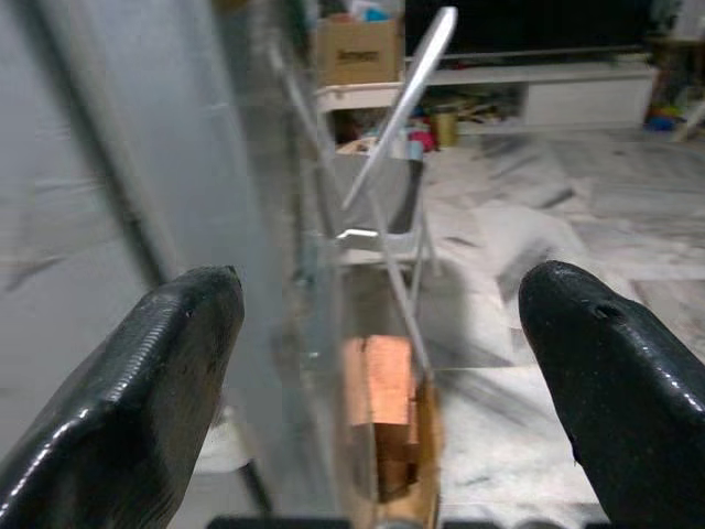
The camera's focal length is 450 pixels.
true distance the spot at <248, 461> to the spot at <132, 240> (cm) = 13.9
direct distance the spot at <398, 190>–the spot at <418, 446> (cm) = 54.1
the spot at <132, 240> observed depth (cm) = 14.7
